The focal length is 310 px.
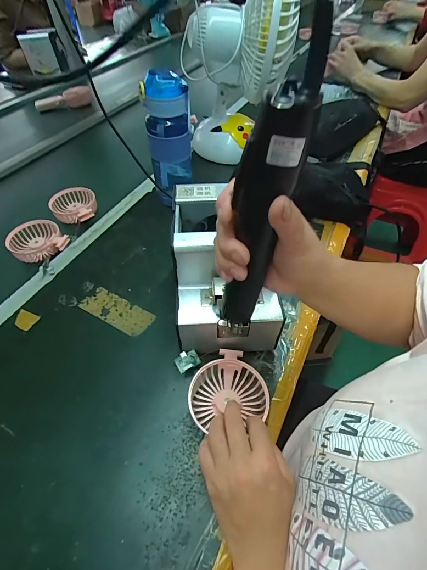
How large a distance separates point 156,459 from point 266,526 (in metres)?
0.13

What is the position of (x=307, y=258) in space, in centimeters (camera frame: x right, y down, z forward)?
(7.4, -2.1, 24.1)

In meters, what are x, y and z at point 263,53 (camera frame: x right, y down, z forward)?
(0.083, -0.386, 0.509)

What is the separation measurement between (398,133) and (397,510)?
1167 mm

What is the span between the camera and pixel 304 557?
0.726 feet

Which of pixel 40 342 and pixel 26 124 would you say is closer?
pixel 40 342

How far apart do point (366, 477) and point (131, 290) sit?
0.37 meters

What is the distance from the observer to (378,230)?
155.0cm

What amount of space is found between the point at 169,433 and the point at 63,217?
45.7 cm

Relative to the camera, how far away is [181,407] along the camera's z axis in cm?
36.4

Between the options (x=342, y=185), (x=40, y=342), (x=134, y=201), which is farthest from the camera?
(x=134, y=201)

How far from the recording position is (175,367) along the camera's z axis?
39.6cm

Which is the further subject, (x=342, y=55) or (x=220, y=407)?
(x=342, y=55)

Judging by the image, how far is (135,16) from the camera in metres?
1.39

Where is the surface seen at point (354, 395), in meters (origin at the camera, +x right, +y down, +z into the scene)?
(0.126, 0.099, 0.274)

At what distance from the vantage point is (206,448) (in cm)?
30.2

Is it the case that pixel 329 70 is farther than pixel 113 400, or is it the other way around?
pixel 329 70

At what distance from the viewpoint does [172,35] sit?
1435 mm

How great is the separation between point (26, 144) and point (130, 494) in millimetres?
1117

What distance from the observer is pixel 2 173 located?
0.74 meters

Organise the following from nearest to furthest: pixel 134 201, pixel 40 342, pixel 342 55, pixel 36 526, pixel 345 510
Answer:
pixel 345 510, pixel 36 526, pixel 40 342, pixel 134 201, pixel 342 55

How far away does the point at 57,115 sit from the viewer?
1005 mm

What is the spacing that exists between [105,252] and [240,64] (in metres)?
0.42
